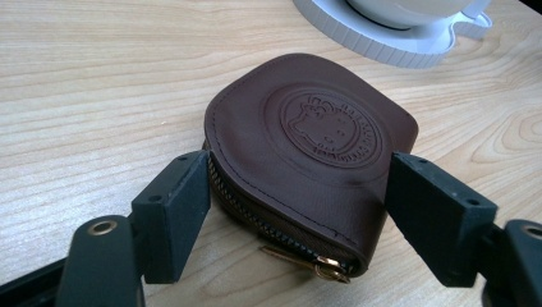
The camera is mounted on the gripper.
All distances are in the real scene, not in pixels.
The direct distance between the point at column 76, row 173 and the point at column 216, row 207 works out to 6 cm.
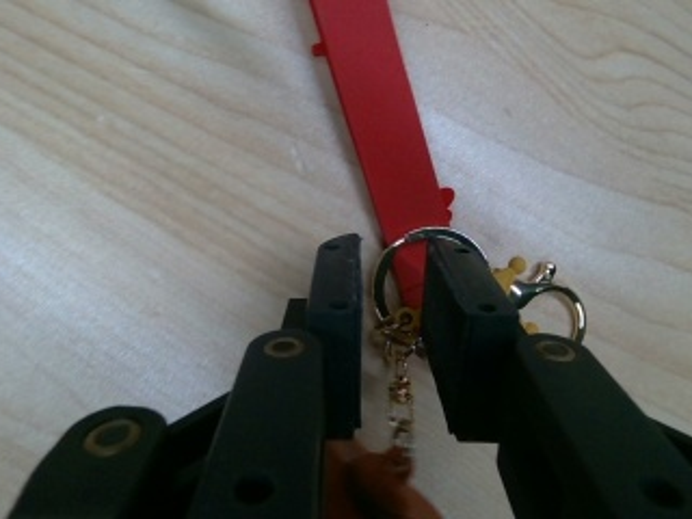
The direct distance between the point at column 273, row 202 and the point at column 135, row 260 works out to 4 cm.
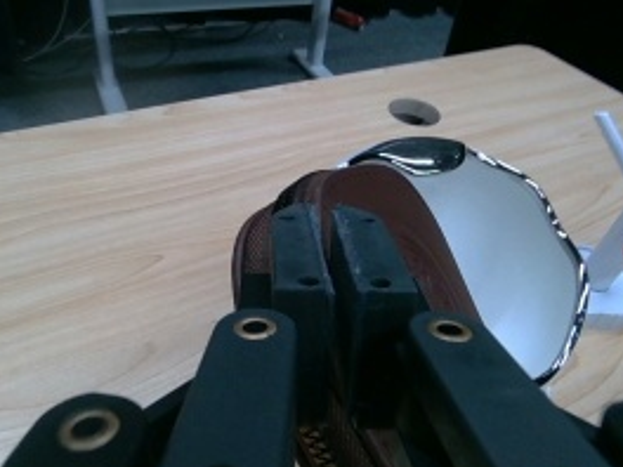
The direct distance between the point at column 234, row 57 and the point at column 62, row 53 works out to 63 cm.
